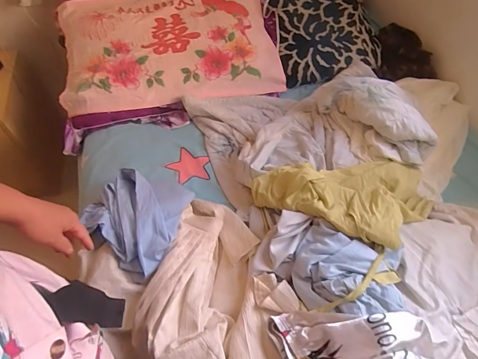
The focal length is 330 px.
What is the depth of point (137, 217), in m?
0.760
